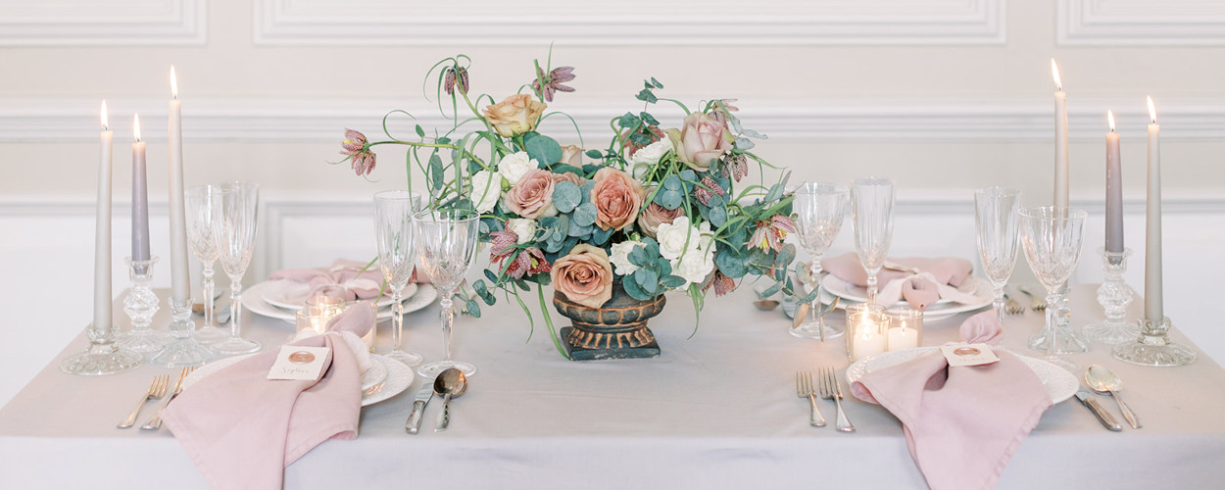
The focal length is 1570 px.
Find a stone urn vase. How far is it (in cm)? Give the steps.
Location: (609, 326)
Opposite edges: (562, 328), (662, 309)
Apparent size = sqrt((662 - 562)^2 + (328 - 309)^2) = 102 px
Physical size ≈ 13.6 cm
Distance from the camera = focal length * physical size / apparent size = 1570 * 13.6 / 102 = 209.3 cm
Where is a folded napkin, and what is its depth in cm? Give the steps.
Location: (906, 282)
Opposite edges: (821, 268), (976, 297)
Apparent size = sqrt((976 - 821)^2 + (297 - 268)^2) = 158 px
Physical size ≈ 23.4 cm
Distance from the camera = focal length * physical size / apparent size = 1570 * 23.4 / 158 = 232.5 cm
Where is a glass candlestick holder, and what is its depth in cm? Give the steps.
Location: (1112, 302)
Opposite edges: (1111, 344), (1115, 253)
Apparent size = sqrt((1115 - 1111)^2 + (344 - 253)^2) = 91 px
Physical size ≈ 12.7 cm
Distance from the camera = focal length * physical size / apparent size = 1570 * 12.7 / 91 = 219.1 cm
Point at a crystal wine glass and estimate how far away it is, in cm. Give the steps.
Location: (397, 258)
Opposite edges: (393, 191), (405, 364)
Apparent size = sqrt((405 - 393)^2 + (364 - 191)^2) = 173 px
Physical size ≈ 21.9 cm
Distance from the camera = focal length * physical size / apparent size = 1570 * 21.9 / 173 = 198.7 cm
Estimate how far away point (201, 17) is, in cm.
268.2
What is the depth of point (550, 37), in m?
2.709
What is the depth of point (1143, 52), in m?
2.739
